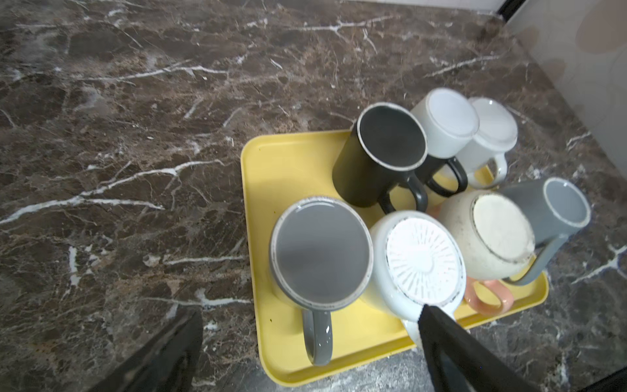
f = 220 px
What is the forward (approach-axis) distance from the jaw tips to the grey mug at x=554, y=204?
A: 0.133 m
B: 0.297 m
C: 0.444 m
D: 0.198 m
A
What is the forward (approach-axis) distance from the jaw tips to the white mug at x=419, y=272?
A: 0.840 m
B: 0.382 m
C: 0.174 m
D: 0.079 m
D
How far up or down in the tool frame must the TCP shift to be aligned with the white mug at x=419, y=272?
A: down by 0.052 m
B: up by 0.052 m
A
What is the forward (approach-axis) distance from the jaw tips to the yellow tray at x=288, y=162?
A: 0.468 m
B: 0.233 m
B
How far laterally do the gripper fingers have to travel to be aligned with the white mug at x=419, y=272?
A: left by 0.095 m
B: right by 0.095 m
B
